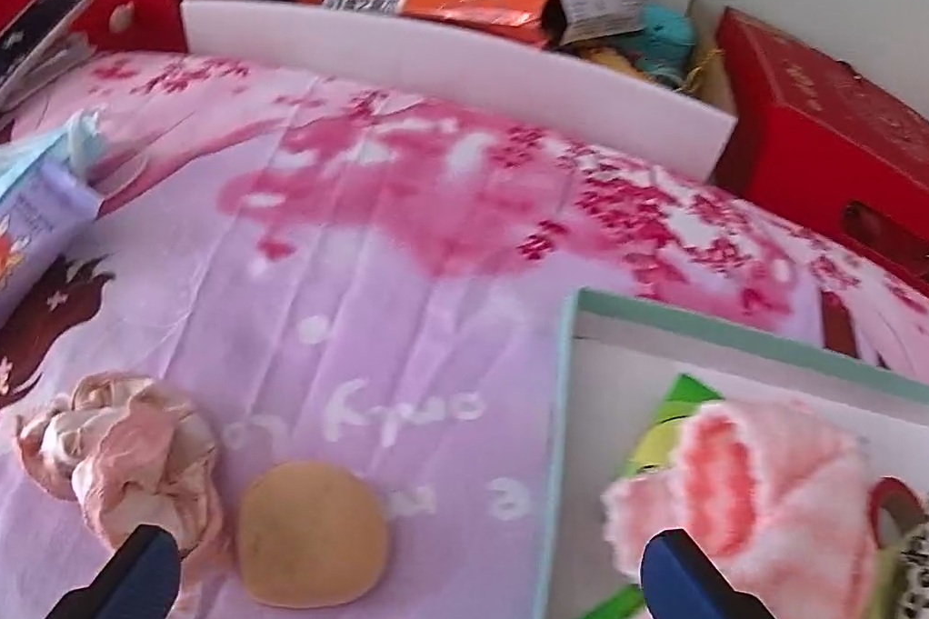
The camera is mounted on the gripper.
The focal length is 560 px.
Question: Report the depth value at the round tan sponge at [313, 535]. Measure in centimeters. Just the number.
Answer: 16.9

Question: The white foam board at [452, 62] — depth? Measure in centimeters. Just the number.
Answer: 33.0

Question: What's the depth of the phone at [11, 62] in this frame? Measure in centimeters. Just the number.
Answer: 29.9

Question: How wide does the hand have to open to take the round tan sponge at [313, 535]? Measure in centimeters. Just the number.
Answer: 5.0

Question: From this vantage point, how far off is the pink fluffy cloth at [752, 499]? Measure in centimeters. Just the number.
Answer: 14.5

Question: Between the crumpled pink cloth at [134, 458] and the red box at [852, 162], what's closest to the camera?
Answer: crumpled pink cloth

